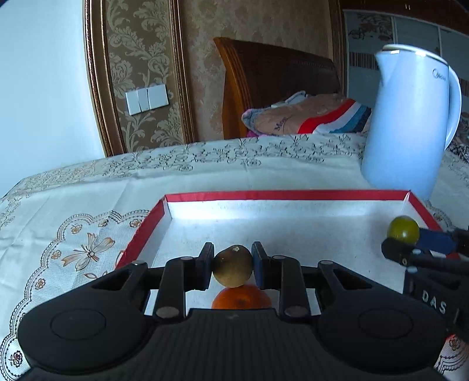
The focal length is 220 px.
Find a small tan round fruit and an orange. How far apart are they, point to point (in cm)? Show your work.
Small tan round fruit: pixel (232, 266), depth ≈ 13.1 cm
Orange: pixel (246, 297), depth ≈ 13.6 cm
Difference in the image plane ≈ 2.6 cm
Depth difference = 13.6 - 13.1 = 0.5 cm
Distance = √(difference in the image plane² + depth difference²) = √(2.6² + 0.5²) = 2.6 cm
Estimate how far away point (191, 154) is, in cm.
44.5
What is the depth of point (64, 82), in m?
0.525
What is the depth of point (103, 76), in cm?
58.9
